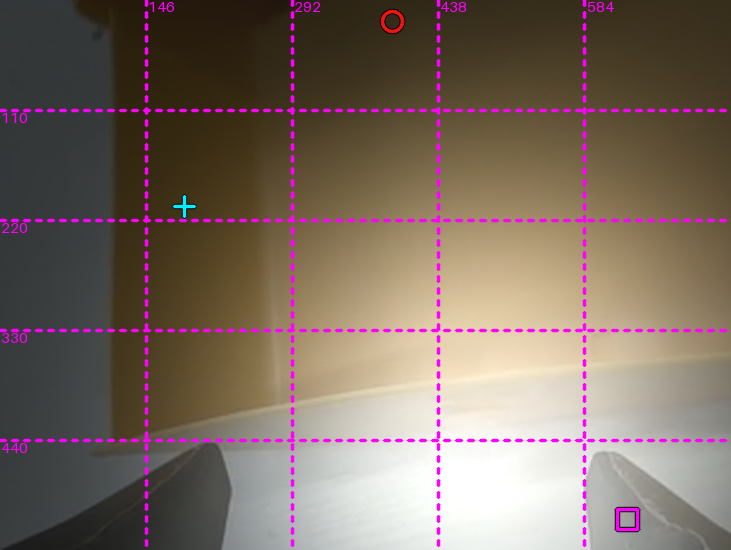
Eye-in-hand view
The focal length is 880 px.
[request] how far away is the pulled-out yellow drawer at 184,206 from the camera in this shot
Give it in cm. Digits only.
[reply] 25.4
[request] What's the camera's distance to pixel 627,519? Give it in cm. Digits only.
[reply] 11.8
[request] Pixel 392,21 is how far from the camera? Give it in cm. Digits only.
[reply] 26.6
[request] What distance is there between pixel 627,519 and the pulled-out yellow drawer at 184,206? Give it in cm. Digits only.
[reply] 17.0
